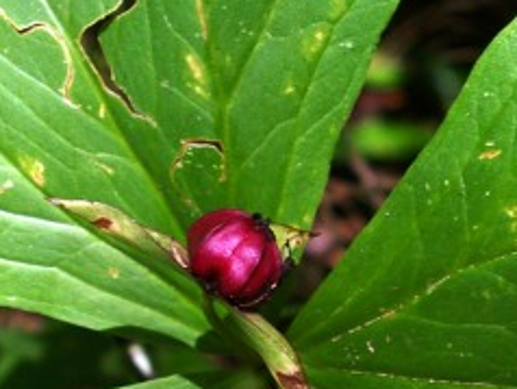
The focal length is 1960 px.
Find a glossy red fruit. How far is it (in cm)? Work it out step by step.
Position in the image: (235, 257)
Opposite edges: (200, 218), (268, 294)
Apparent span = √((268 − 200)² + (294 − 218)²) = 102 px
Actual span ≈ 1.5 cm
Depth = focal length × actual span / apparent span = 1960 × 1.5 / 102 = 28.8 cm
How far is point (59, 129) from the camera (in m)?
0.31
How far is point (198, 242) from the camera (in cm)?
29.2
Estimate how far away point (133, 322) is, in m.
0.32
